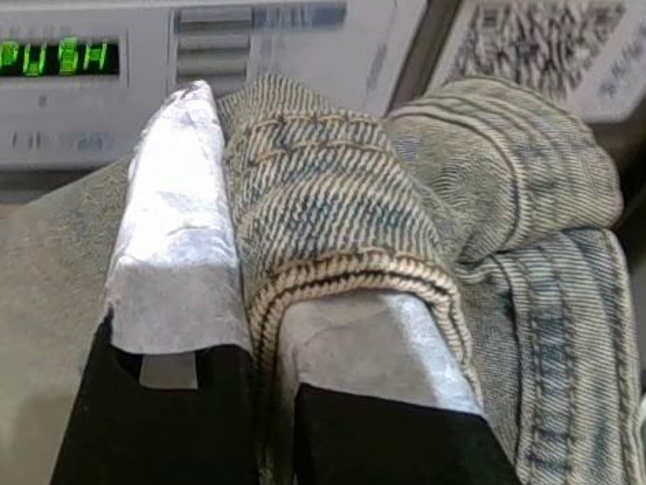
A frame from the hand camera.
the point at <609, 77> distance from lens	41 centimeters
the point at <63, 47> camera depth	32 centimeters
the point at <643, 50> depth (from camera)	39 centimeters
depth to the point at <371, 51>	35 centimeters
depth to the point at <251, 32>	33 centimeters
